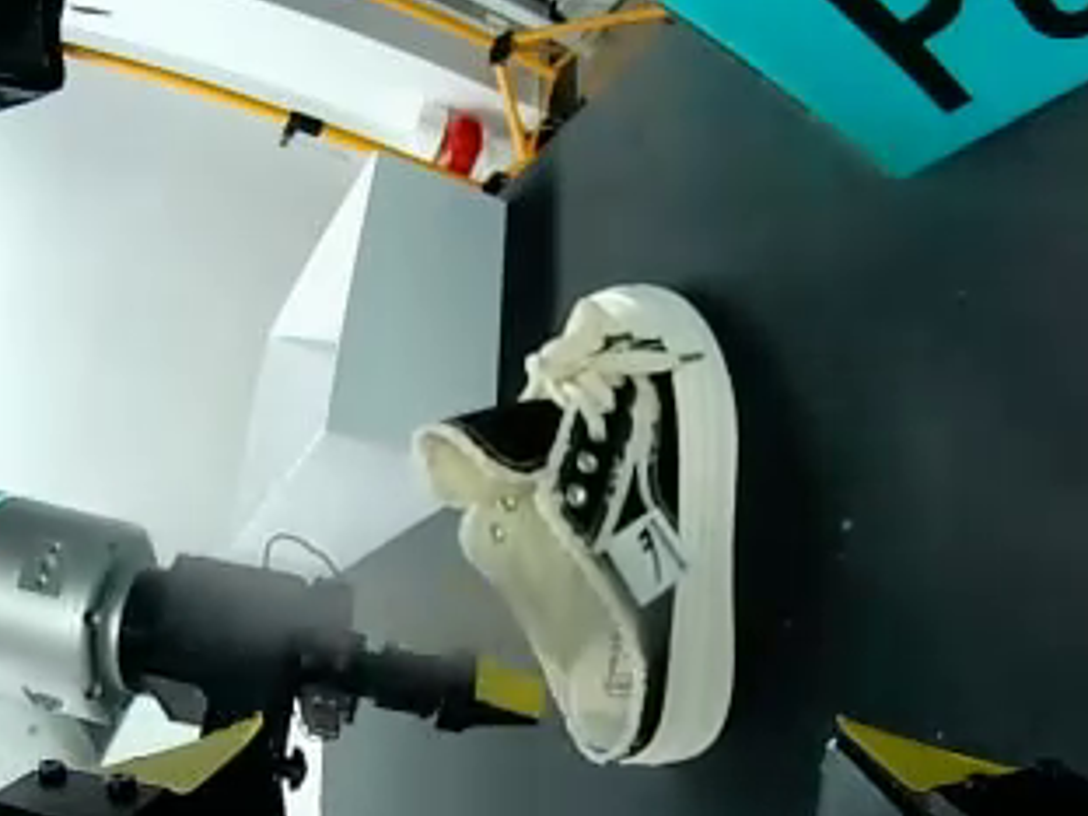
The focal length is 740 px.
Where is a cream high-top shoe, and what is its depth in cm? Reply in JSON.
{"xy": [624, 523], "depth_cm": 32.6}
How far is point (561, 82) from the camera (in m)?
2.18
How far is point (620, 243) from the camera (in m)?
0.50
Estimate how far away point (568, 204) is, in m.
0.59
